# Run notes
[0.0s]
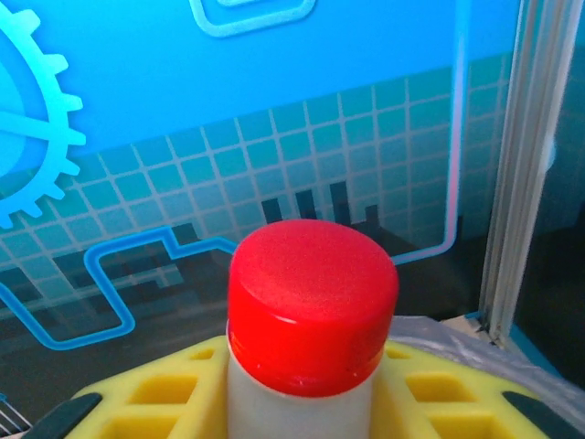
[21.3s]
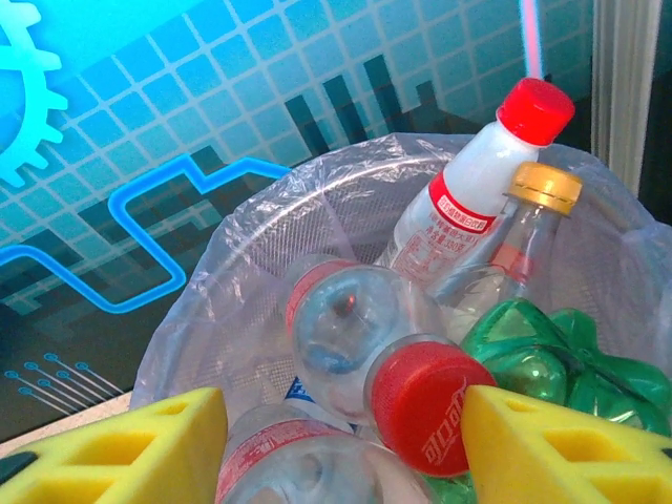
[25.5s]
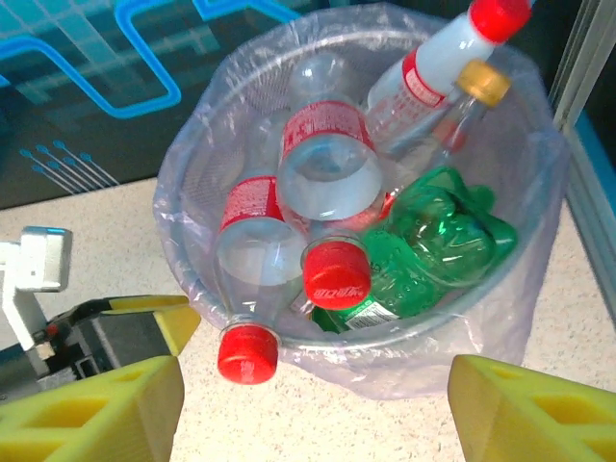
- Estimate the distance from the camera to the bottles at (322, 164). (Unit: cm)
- approx. 21.2 centimetres
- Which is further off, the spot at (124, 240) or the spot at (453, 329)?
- the spot at (124, 240)
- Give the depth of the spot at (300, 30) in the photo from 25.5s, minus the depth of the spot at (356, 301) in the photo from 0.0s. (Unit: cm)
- 25.4 centimetres
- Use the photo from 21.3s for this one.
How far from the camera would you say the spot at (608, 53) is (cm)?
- approx. 39.5 centimetres
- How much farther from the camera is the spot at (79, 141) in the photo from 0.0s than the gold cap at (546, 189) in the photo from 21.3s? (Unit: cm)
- 18.2 centimetres
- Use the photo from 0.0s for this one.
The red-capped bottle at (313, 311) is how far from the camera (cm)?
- approx. 5.6 centimetres
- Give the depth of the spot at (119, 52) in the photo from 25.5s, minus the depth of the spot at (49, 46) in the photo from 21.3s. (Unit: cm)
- 13.7 centimetres
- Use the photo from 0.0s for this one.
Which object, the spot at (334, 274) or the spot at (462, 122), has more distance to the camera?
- the spot at (462, 122)
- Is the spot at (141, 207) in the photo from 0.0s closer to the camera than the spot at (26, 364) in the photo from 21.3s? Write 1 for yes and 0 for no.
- 1
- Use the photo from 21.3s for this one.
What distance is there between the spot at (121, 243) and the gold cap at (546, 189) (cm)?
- approx. 46.3 centimetres
